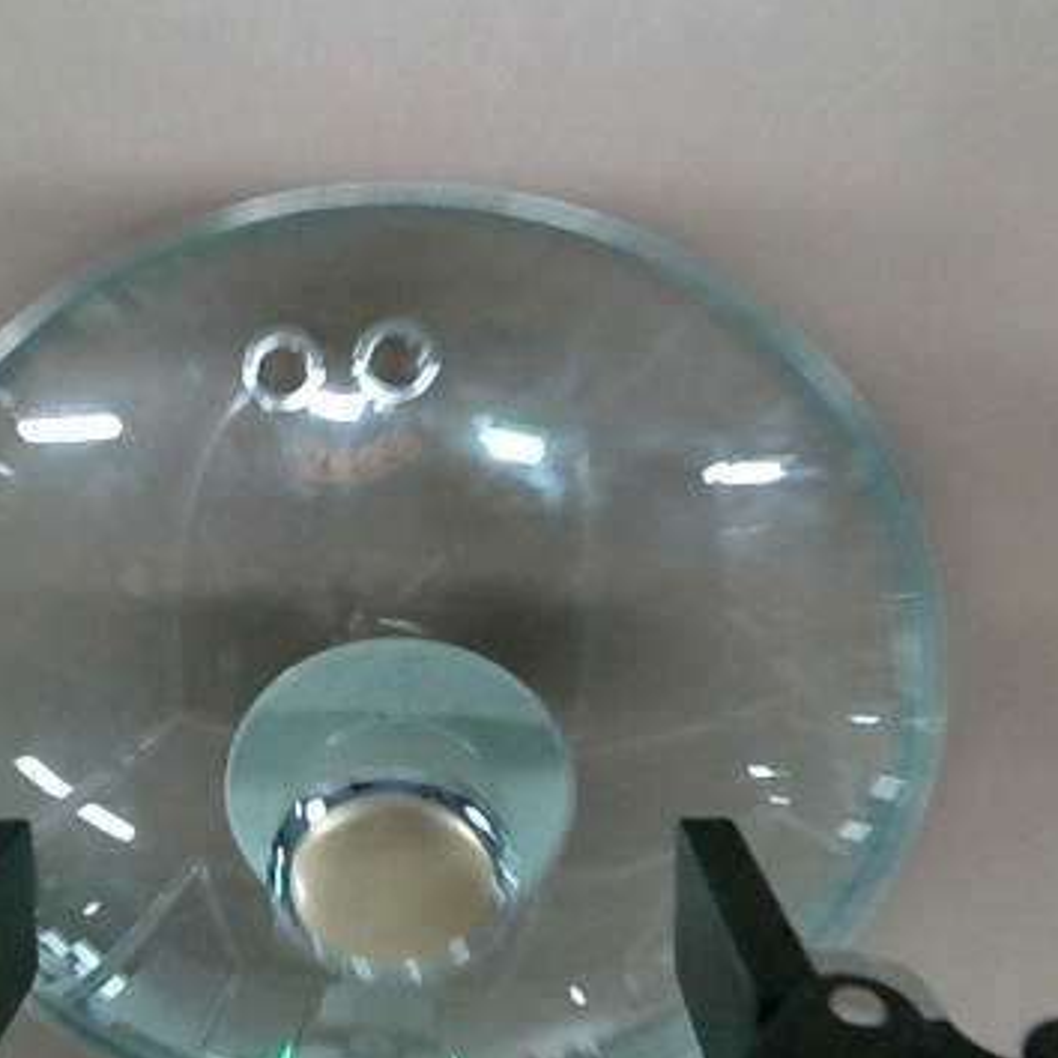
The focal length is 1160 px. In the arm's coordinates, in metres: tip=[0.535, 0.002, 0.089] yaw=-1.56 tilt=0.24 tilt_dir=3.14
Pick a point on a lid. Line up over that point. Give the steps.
Lid: at (393, 548)
Where the gripper would land: (383, 553)
Gap right in the picture ≈ 0.002 m
Gap up in the picture ≈ 0.002 m
Picture right, in the arm's axes = (cos(yaw), sin(yaw)) = (cos(-1.56), sin(-1.56)) = (0.011, -1.000)
Picture up, in the arm's axes = (-sin(yaw), cos(yaw)) = (1.000, 0.011)
Move = gap right × picture right + gap up × picture up = 0.002 × (0.011, -1.000) + 0.002 × (1.000, 0.011) = (0.002, -0.002) m
Goal = tip + move = (0.535, 0.002) + (0.002, -0.002) = (0.537, 0.000) m
Length of the move = √(0.002² + (-0.002)²) = 0.003 m
Lined up to begin with (within 0.02 m)? 0.003 < 0.02, so yes
